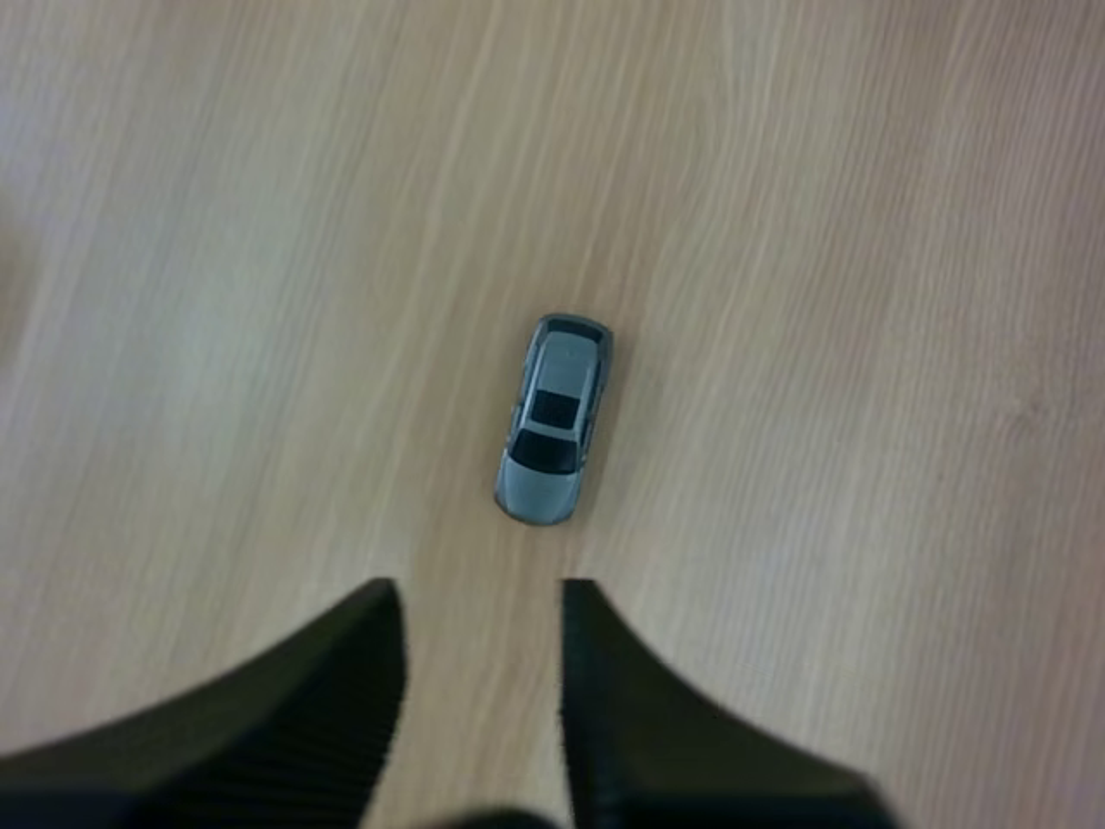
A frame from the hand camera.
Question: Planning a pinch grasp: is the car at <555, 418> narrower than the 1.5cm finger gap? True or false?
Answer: False

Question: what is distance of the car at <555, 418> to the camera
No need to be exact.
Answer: Its depth is about 21cm.

